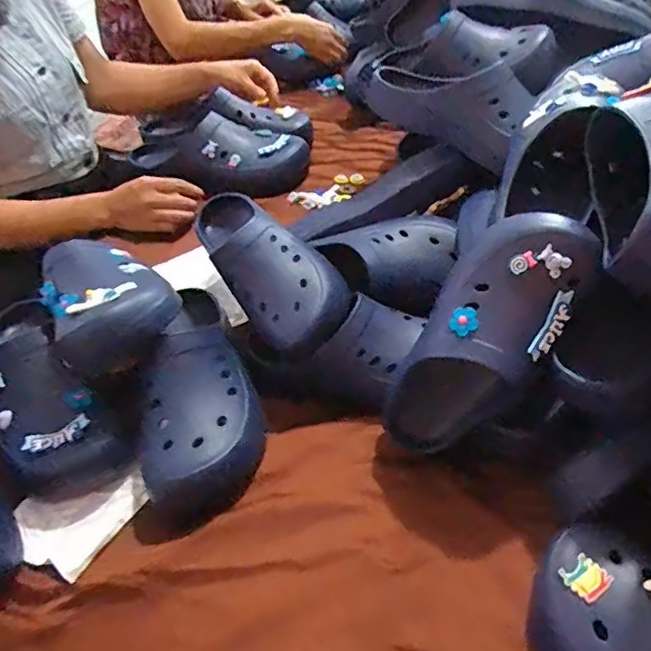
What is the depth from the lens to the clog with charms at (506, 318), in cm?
52.4
